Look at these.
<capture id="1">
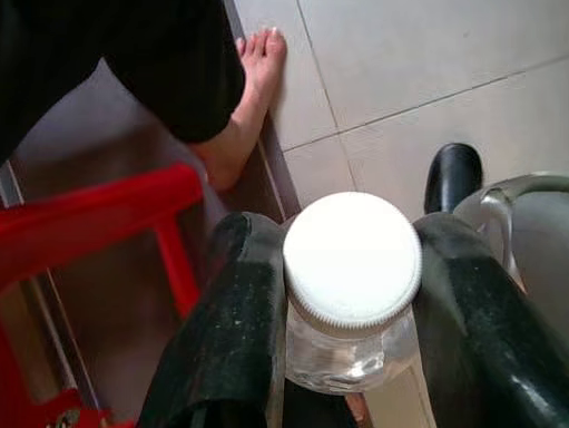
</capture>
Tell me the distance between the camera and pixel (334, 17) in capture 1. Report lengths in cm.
about 65.1 cm

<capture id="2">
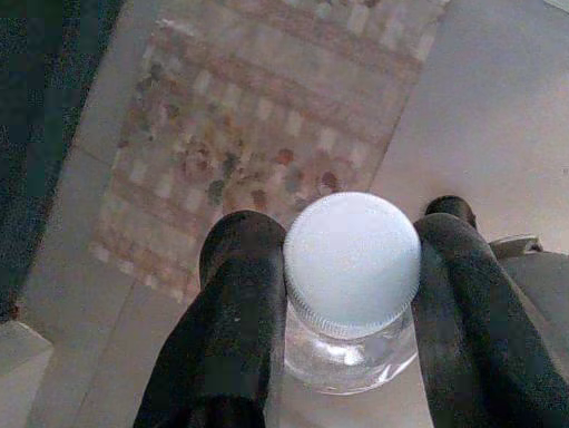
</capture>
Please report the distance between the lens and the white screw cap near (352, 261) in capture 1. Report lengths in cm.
about 8.5 cm

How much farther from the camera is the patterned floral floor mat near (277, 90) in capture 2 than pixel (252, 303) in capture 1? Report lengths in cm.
60.5 cm

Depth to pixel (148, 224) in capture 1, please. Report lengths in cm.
about 60.7 cm

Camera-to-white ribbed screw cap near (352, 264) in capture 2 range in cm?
about 8.8 cm

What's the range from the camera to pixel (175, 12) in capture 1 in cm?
about 28.4 cm

